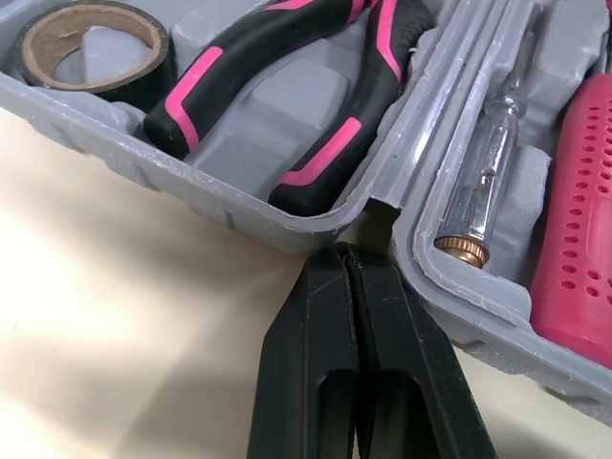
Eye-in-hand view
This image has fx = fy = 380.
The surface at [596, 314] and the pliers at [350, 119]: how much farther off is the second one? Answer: The camera's distance to the pliers at [350, 119] is greater than its distance to the surface at [596, 314] by 0.022 m.
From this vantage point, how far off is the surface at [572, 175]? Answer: Measured from the camera, the surface at [572, 175] is 0.102 m away.
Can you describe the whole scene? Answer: An open grey plastic case lies on a pale surface, with a roll of black tape and a tool with black and pink handles in one part. The other part holds a clear-handled screwdriver and a pink item with small holes in it. A black gripper reaches in from the bottom of the view.
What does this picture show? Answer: It shows a black gripper at the edge of an open grey plastic case holding tape and pink and black tools.
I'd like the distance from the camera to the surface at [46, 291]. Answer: The distance from the camera to the surface at [46, 291] is 0.097 m.
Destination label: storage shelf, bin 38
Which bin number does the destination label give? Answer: Bin 38
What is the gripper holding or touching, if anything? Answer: Its tips are right at the edge of the grey case and may be touching it, but it doesn't appear to be holding anything.
